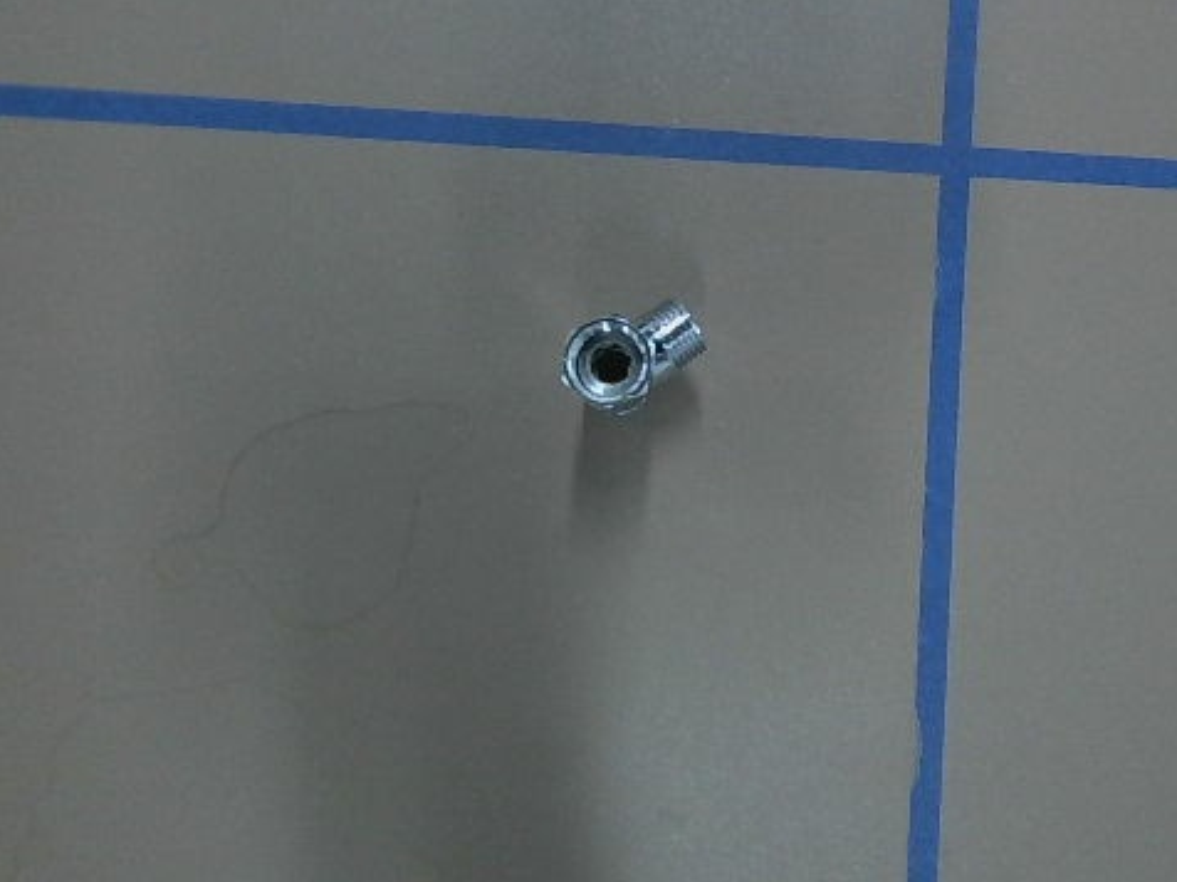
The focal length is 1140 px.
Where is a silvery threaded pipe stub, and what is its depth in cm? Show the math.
Pixel: (614, 359)
Edge pixels: (602, 318), (656, 381)
Apparent size = √((656 − 602)² + (381 − 318)²) = 83 px
Actual size ≈ 2.3 cm
Depth = focal length × actual size ÷ apparent size = 1140 × 2.3 ÷ 83 = 31.6 cm
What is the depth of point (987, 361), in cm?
37.5
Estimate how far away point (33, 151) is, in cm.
36.0
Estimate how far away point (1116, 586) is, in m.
0.374
